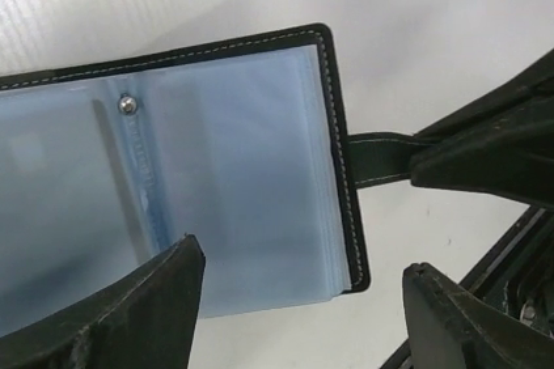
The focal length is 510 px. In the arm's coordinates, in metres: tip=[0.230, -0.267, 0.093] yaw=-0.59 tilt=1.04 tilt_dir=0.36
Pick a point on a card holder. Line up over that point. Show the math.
Card holder: pixel (50, 181)
Spot straight below the gripper: (202, 252)
Error right in the image ≈ -0.046 m
Error up in the image ≈ 0.027 m
Image right, in the arm's axes = (cos(yaw), sin(yaw)) = (cos(-0.59), sin(-0.59)) = (0.831, -0.556)
Image up, in the arm's axes = (-sin(yaw), cos(yaw)) = (0.556, 0.831)
Move = error right · image right + error up · image up = -0.046 · (0.831, -0.556) + 0.027 · (0.556, 0.831) = (-0.023, 0.048) m
New position = tip + move = (0.230, -0.267) + (-0.023, 0.048) = (0.207, -0.219) m
Distance to move = √((-0.023)² + 0.048²) = 0.053 m
Lined up before moving (within 0.02 m)? 0.053 ≥ 0.02, so no
